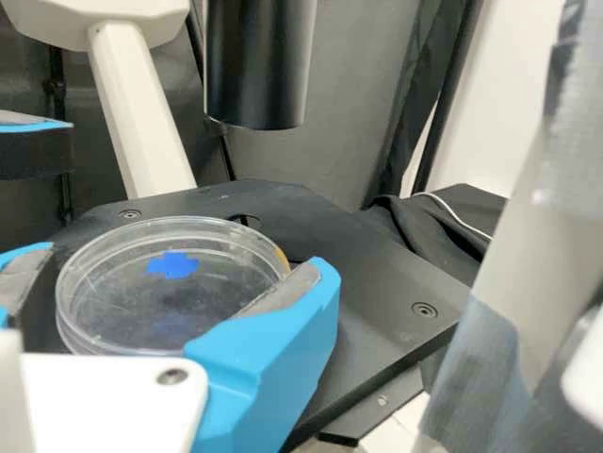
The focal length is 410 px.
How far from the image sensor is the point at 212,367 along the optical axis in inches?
2.87
